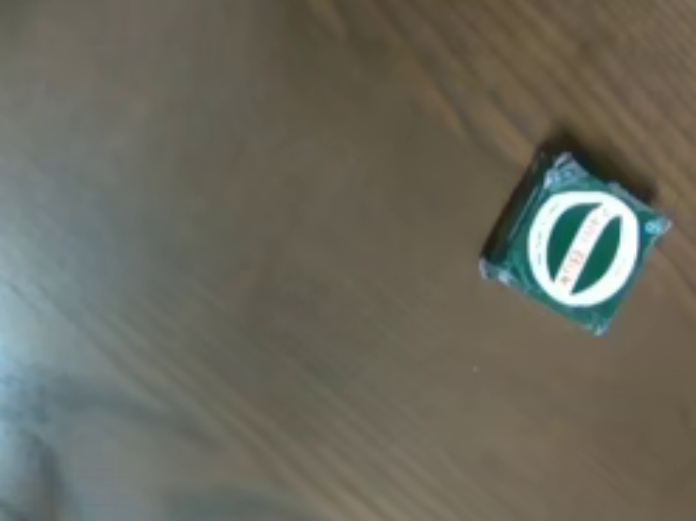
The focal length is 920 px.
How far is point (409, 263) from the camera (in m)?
0.430
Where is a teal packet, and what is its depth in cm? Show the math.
Position in the image: (573, 237)
Endpoints: (512, 206), (632, 280)
Apparent size = √((632 - 512)² + (280 - 206)²) = 141 px
Physical size ≈ 6.5 cm
Depth = focal length · physical size / apparent size = 920 · 6.5 / 141 = 42.4 cm
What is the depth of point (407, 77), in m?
0.420
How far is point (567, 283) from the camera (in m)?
0.416
